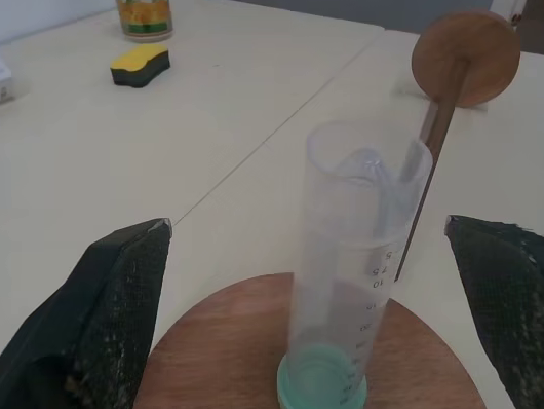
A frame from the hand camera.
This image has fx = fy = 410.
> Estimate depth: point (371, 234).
Estimated at 10.4cm.
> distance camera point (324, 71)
It's about 47.1cm away.
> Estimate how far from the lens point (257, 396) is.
Maybe 16.4cm.
